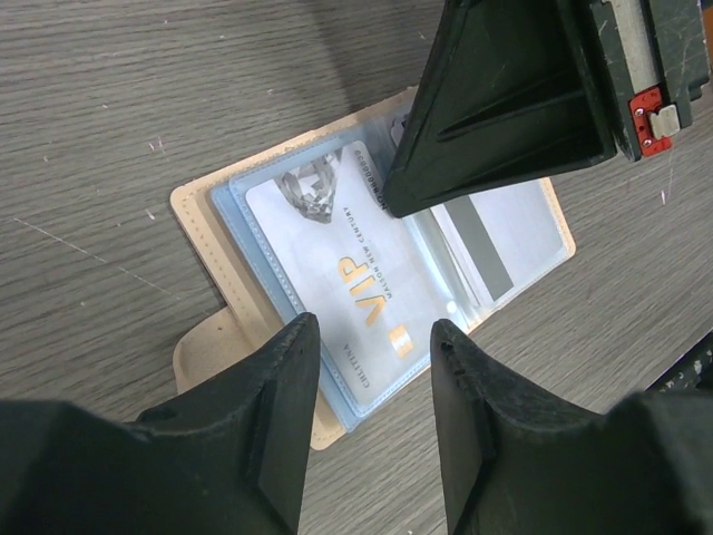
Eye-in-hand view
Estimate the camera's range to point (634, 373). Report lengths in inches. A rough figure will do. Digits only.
10
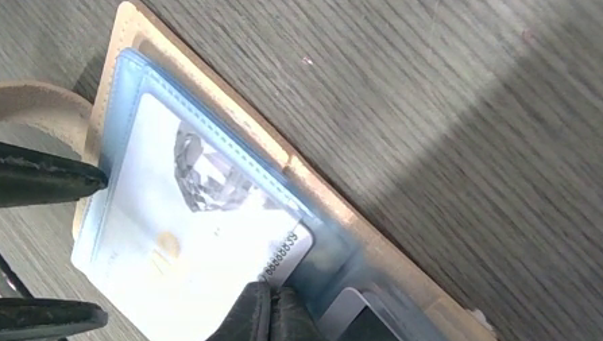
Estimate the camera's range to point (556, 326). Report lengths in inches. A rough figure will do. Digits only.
4
